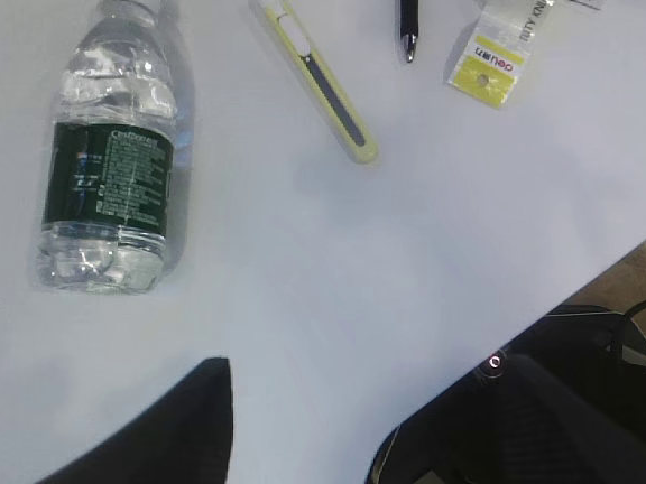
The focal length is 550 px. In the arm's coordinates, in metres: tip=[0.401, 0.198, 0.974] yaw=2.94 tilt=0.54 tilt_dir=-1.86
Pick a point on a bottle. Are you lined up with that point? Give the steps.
Bottle: at (102, 245)
Where the gripper would land: (343, 365)
Error right in the picture: about -0.119 m
Error up in the picture: about 0.059 m
Picture right, in the arm's axes = (cos(yaw), sin(yaw)) = (cos(2.94), sin(2.94)) = (-0.980, 0.200)
Picture up, in the arm's axes = (-sin(yaw), cos(yaw)) = (-0.200, -0.980)
Move = error right * picture right + error up * picture up = -0.119 * (-0.980, 0.200) + 0.059 * (-0.200, -0.980) = (0.105, -0.082) m
New position = tip + move = (0.401, 0.198) + (0.105, -0.082) = (0.506, 0.116) m
Distance to move = sqrt(0.105^2 + (-0.082)^2) = 0.133 m
Lined up (within 0.02 m)? 0.133 >= 0.02, so no
